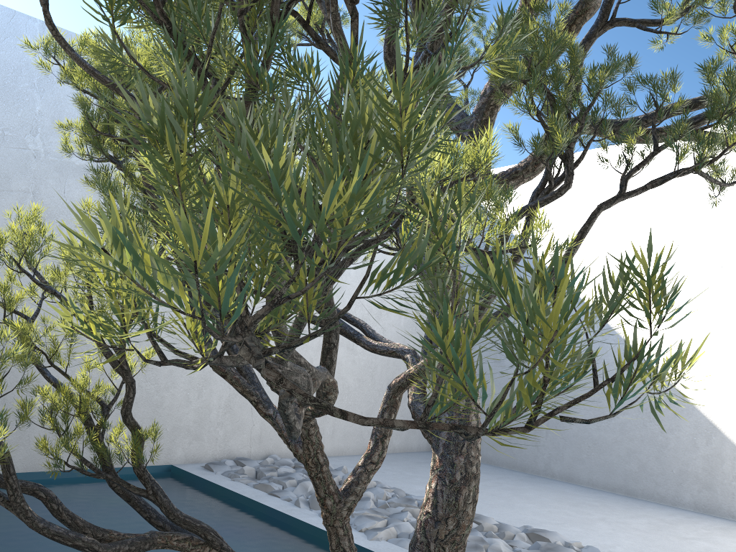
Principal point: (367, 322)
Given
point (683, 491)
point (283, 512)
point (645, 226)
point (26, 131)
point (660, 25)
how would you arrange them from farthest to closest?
point (645, 226) → point (683, 491) → point (26, 131) → point (283, 512) → point (660, 25)

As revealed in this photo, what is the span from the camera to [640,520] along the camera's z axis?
402 centimetres

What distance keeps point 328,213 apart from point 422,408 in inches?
72.1

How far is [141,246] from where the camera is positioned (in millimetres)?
211

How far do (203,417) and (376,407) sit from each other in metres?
1.72

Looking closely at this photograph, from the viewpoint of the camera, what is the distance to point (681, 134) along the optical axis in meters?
1.46

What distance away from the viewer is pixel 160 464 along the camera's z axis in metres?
4.44

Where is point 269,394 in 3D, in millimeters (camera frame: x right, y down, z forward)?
(-776, 570, 5026)

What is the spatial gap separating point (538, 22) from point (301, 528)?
2.72 metres

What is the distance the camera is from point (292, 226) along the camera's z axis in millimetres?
219

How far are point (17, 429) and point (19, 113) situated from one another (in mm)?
1896

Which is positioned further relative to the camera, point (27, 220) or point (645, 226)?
point (645, 226)

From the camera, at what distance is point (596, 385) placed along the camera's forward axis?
1.05ft

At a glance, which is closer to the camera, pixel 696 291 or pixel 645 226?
pixel 696 291

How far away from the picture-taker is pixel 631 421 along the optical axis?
190 inches

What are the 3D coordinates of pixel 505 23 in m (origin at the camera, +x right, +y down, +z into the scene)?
(0.13, -0.28, 0.60)

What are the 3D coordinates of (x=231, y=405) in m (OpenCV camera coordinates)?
(-1.03, 0.63, 4.80)

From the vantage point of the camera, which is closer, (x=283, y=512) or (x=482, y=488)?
(x=283, y=512)

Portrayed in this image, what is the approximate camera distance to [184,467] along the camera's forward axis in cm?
443

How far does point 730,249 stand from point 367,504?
3.06m

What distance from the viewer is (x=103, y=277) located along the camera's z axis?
0.35 metres

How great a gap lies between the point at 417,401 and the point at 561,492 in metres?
3.12

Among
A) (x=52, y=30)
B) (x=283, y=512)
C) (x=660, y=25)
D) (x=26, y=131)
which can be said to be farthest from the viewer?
(x=26, y=131)
